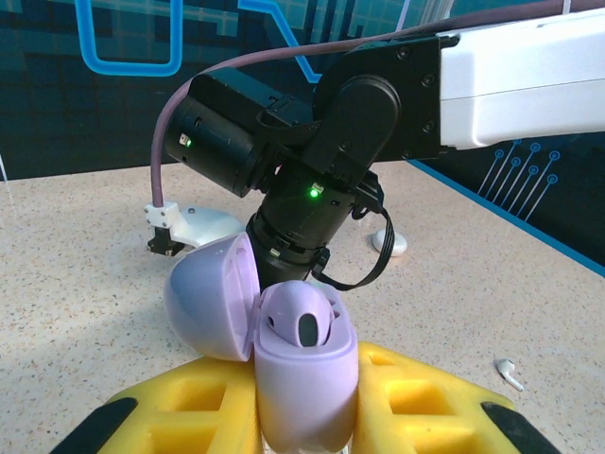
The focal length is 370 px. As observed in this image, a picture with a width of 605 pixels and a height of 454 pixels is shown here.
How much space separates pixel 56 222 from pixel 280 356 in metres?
0.479

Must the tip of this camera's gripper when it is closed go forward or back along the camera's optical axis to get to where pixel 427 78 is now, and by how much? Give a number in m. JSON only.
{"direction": "forward", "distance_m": 0.083}

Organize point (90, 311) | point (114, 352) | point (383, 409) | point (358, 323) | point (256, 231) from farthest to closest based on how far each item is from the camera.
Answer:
point (358, 323) → point (90, 311) → point (114, 352) → point (256, 231) → point (383, 409)

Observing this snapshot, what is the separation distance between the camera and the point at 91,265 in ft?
1.303

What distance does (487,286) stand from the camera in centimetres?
51.2

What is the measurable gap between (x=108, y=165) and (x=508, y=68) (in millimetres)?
560

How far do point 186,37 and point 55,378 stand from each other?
469mm

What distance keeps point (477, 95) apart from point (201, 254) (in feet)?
0.533

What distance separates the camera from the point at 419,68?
0.174 metres

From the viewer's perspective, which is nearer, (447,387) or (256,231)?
(447,387)

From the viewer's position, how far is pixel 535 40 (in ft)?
0.546

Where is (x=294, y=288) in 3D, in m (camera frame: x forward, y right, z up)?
(0.071, -0.002, -0.012)

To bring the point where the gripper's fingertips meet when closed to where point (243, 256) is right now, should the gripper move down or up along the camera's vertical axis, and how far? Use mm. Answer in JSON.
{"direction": "up", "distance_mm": 27}

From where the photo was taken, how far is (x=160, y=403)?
0.066 meters

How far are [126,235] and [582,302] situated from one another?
63.1 cm

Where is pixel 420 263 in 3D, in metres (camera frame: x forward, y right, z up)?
(0.525, 0.168, -0.053)

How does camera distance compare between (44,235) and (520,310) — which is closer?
(44,235)

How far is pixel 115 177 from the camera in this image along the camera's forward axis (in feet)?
1.811

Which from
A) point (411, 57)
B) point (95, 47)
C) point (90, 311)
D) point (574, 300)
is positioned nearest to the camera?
point (411, 57)

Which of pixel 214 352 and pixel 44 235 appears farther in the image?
pixel 44 235

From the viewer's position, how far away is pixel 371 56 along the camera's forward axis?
17.7cm

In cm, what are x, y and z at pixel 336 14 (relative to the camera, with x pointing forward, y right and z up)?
(66.5, 6.1, 38.5)

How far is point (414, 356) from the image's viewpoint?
0.382 metres

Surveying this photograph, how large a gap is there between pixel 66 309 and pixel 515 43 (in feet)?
1.315

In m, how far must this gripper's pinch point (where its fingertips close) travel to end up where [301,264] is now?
0.169

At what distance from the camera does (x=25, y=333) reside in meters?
0.316

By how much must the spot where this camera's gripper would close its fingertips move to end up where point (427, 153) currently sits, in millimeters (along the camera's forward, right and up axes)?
(100, 65, 73)
